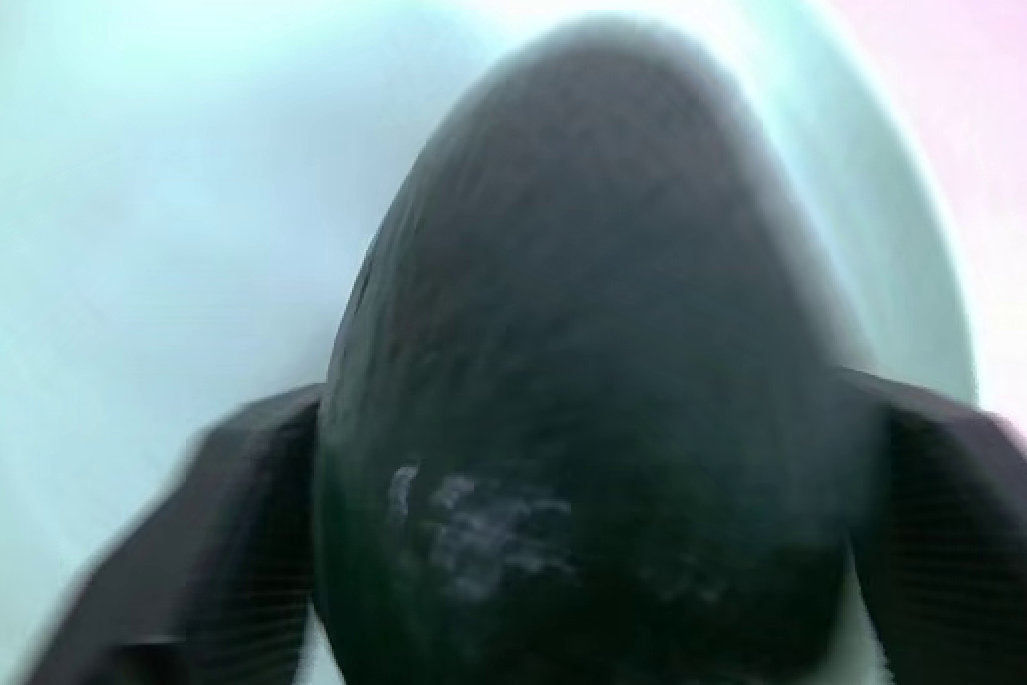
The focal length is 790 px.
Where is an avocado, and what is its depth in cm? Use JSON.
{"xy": [597, 473], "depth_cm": 6.2}
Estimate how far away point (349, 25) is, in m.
0.14
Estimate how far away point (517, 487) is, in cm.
6.2
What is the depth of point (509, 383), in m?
0.06
